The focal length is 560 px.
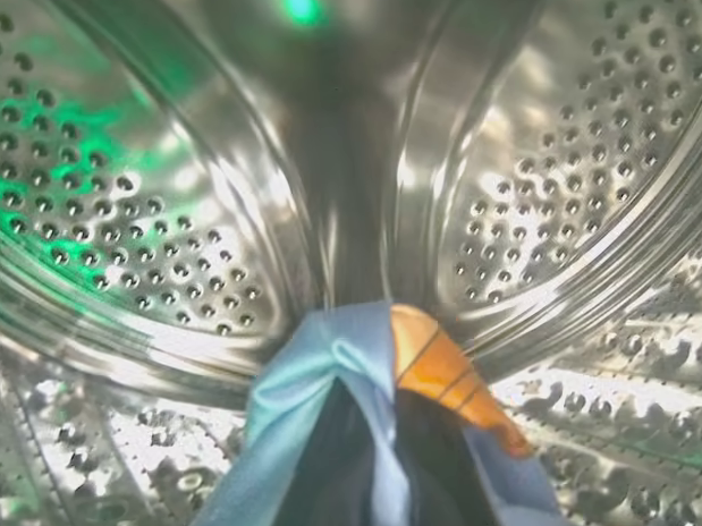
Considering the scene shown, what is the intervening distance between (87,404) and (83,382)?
0.017m

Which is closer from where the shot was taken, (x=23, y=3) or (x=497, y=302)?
(x=23, y=3)

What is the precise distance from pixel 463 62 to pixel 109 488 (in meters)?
0.288

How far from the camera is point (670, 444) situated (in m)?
0.270

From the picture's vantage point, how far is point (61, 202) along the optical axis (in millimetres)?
342

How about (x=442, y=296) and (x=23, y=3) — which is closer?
(x=23, y=3)

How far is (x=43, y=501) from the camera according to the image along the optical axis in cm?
28.2

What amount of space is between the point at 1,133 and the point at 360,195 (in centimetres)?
20.0

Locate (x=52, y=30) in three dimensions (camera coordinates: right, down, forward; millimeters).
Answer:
(-149, -117, 287)

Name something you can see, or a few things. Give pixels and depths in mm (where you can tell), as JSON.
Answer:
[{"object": "drum", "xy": [51, 196], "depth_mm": 340}, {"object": "held garment", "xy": [312, 376]}]

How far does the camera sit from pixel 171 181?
0.332 metres

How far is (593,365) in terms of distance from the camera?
33.1 cm

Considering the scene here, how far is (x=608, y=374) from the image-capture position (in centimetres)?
32.0

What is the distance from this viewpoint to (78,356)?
1.193 feet

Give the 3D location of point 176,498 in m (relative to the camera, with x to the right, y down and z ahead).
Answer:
(-0.094, 0.127, 0.310)

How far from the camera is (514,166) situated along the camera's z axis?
321mm

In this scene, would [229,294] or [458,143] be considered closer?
[458,143]

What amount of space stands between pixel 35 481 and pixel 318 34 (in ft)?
0.856
